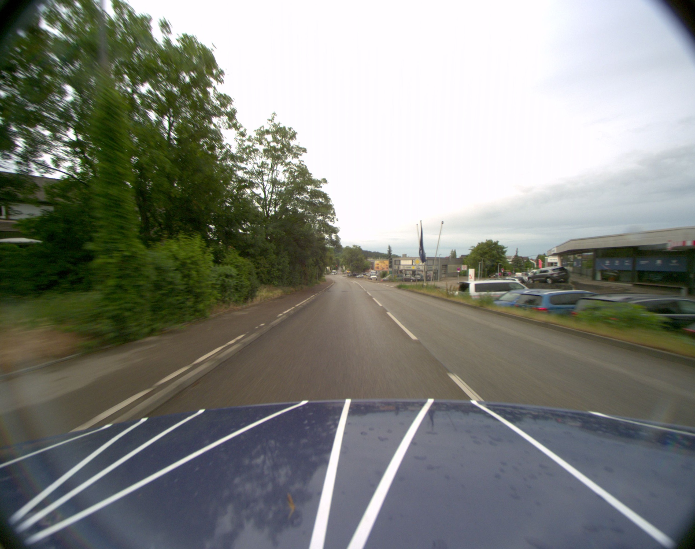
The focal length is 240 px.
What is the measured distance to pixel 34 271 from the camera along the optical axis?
444 inches

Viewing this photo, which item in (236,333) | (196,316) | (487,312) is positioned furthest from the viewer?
(487,312)

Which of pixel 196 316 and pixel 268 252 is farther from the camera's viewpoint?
pixel 268 252

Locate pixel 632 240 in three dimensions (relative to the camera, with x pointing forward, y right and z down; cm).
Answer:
(1847, 2146, -278)

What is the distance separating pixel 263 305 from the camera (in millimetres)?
12528

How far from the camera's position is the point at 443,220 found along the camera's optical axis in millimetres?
24566

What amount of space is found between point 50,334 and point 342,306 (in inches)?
377

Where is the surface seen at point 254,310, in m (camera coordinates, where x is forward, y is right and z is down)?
(10.94, -4.21, 1.50)

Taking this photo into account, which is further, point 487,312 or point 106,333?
point 487,312

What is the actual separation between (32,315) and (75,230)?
5.52 metres

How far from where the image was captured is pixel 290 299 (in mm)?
15851

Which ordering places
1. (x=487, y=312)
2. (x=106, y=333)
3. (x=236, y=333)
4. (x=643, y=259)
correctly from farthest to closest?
1. (x=643, y=259)
2. (x=487, y=312)
3. (x=236, y=333)
4. (x=106, y=333)

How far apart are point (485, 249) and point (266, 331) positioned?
85.7 metres

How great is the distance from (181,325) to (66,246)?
42.3 ft

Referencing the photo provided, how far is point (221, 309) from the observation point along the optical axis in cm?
974

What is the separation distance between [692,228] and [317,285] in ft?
103

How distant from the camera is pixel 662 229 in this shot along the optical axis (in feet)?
54.5

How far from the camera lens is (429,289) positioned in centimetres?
1807

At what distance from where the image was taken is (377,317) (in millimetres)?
8961

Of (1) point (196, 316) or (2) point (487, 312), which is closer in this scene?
(1) point (196, 316)

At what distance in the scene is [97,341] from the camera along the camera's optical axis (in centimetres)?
460

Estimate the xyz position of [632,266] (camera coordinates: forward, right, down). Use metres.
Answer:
(20.13, 23.44, -0.88)

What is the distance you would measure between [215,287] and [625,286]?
2937 centimetres
